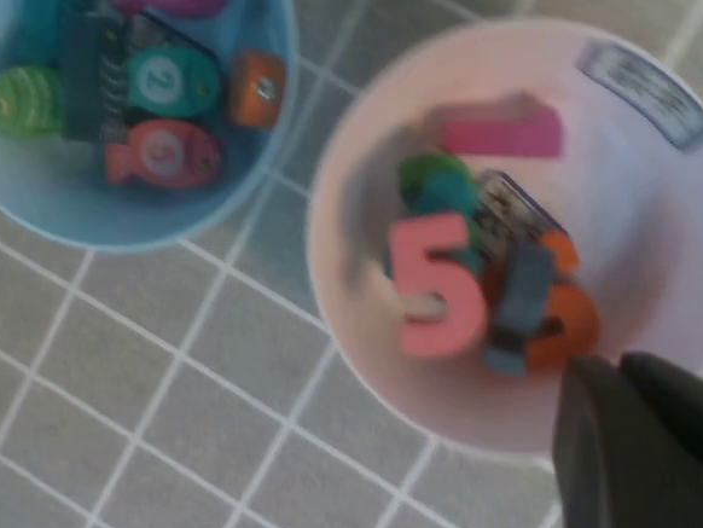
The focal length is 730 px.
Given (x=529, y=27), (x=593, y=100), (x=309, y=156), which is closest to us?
(x=529, y=27)

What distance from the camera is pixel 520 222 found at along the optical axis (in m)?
0.245

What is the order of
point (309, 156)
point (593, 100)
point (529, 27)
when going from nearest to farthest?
point (529, 27)
point (593, 100)
point (309, 156)

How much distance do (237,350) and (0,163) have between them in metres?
0.103

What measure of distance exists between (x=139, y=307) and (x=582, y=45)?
0.583 ft

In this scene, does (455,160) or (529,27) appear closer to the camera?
(529,27)

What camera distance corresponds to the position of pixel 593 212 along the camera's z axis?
0.250m

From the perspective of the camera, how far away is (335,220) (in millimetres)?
227

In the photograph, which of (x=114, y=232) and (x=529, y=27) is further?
(x=114, y=232)

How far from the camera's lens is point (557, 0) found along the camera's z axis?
0.238 m

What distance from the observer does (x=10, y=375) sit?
0.288 m

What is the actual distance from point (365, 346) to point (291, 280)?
0.158ft

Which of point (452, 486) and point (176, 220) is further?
point (452, 486)

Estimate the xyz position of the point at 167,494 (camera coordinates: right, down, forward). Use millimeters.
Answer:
(-72, 90, 283)

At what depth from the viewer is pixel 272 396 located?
271 millimetres

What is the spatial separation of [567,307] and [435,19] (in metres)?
0.104

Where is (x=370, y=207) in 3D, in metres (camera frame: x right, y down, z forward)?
(0.006, -0.019, 0.248)

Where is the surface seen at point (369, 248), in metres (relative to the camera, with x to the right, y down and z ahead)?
(0.006, -0.005, 0.251)

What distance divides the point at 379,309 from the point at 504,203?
5.5 cm

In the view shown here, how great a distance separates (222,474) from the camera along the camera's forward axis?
0.911 feet

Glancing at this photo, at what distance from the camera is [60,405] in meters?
0.286

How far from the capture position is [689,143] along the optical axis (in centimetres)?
20.9

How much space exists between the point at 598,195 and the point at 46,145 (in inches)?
7.43
